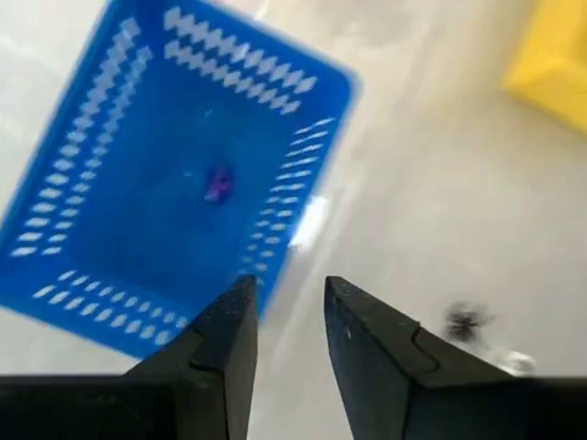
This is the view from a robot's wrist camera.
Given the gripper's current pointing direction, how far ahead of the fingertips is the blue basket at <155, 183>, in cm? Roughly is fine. Approximately 12 cm.
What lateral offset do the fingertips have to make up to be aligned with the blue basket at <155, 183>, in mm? Left by 67 mm.
